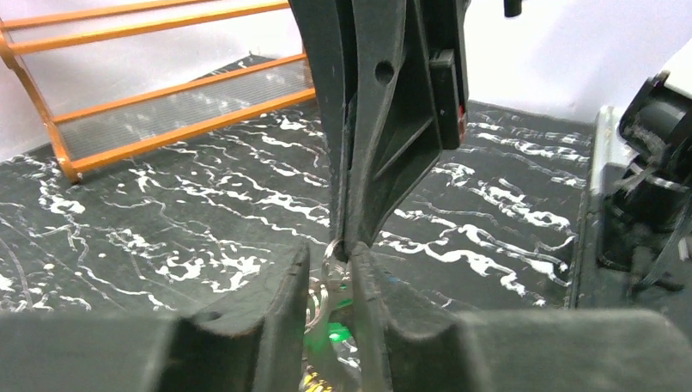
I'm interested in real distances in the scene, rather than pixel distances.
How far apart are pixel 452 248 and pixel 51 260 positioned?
1.332 ft

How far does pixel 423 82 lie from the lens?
0.17 meters

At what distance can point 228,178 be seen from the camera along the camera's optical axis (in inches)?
18.72

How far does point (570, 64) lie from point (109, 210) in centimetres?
70.8

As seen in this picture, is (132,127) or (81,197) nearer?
(81,197)

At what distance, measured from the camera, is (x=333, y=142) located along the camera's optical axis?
16.4cm

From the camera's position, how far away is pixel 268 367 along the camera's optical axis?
2.89 inches

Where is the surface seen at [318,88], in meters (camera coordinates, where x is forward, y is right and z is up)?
(0.165, -0.012, 0.047)

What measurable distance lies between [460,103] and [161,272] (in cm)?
31.0

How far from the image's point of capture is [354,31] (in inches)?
6.10

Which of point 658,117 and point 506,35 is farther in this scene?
point 506,35

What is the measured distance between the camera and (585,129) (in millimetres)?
588

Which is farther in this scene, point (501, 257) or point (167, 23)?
point (167, 23)

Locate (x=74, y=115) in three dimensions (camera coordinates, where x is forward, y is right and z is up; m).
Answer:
(0.577, -0.435, 0.129)

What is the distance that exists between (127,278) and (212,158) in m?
0.21

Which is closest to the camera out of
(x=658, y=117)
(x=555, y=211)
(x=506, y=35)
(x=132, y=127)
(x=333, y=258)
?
(x=333, y=258)

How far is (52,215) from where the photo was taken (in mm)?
415

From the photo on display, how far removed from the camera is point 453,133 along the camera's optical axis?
192 mm

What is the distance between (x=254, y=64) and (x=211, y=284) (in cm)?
59.1

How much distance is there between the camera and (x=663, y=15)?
1.750 ft

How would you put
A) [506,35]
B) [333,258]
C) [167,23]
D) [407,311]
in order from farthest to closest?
[506,35], [167,23], [333,258], [407,311]

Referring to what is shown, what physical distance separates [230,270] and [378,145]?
9.73 inches

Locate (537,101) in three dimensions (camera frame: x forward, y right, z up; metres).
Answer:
(0.662, 0.335, 0.165)
